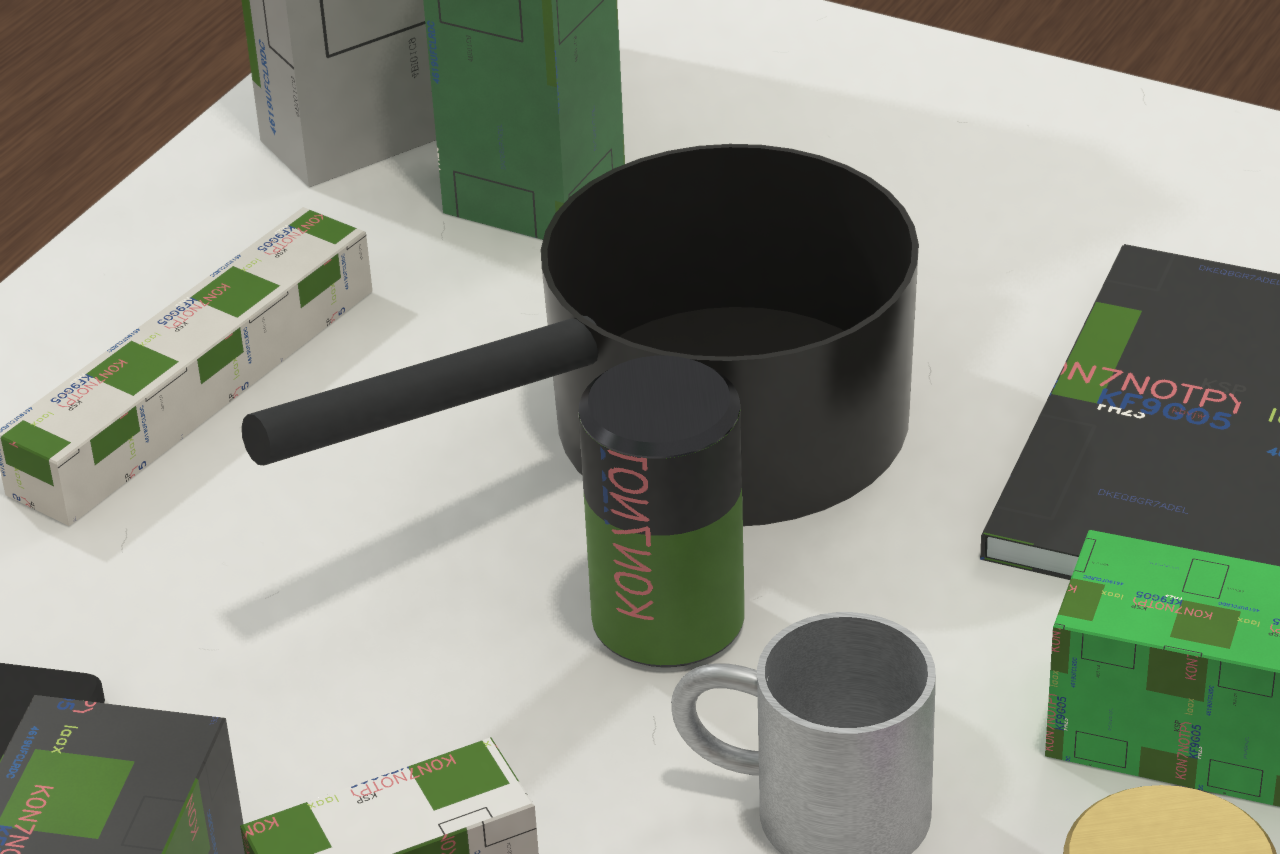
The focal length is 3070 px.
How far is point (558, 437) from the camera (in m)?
1.428
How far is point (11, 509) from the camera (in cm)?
140.1
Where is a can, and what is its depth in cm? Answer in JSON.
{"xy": [663, 510], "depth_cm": 124.3}
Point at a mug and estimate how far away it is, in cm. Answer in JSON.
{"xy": [825, 765], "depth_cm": 116.8}
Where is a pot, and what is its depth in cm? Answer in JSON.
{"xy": [698, 291], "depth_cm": 149.0}
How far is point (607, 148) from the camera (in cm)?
156.2
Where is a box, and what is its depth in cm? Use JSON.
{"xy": [182, 365], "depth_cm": 142.0}
